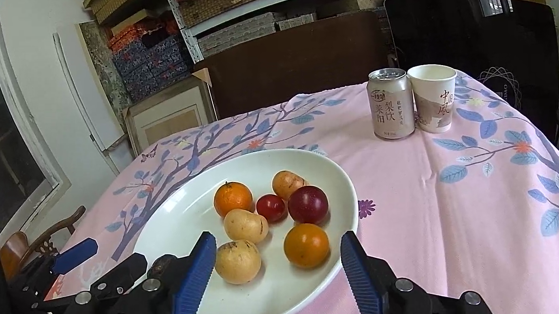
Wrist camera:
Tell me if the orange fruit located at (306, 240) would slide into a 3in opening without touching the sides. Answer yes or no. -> Yes.
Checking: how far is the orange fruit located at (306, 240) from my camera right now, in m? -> 0.192
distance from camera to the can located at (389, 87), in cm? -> 28.6
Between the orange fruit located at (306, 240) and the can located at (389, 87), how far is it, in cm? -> 22.4
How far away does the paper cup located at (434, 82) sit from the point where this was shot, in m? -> 0.253
